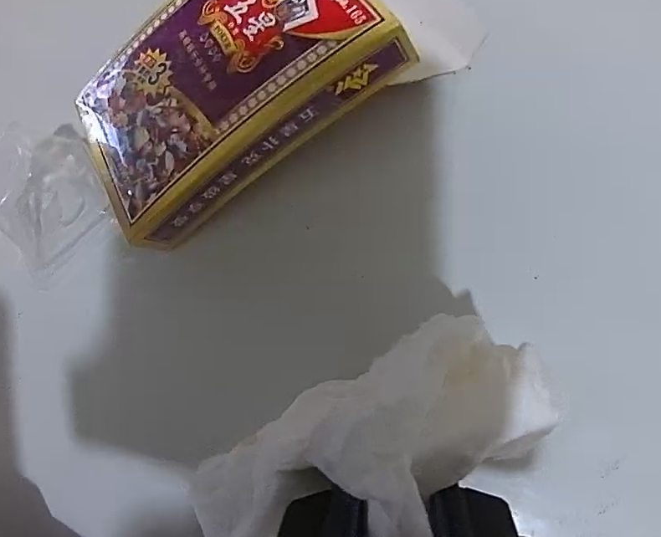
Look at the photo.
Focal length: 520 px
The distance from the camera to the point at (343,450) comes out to 98 millimeters.
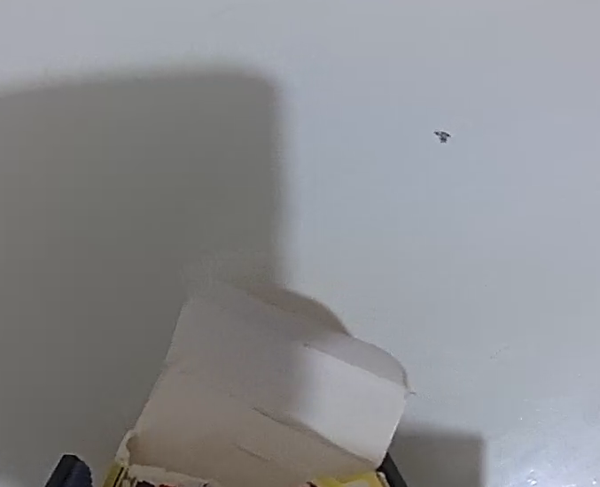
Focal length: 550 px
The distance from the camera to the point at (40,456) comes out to 137 millimeters.
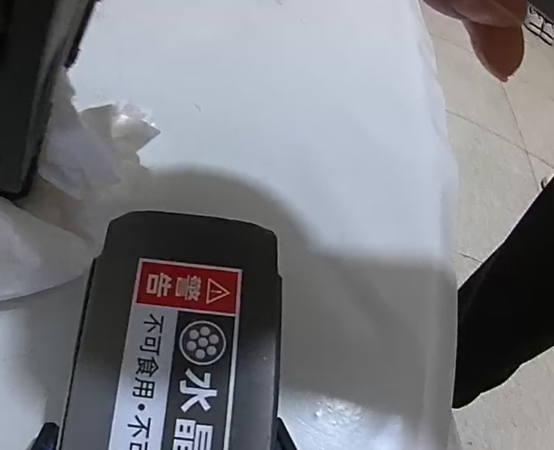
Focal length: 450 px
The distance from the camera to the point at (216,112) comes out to 194 millimeters.
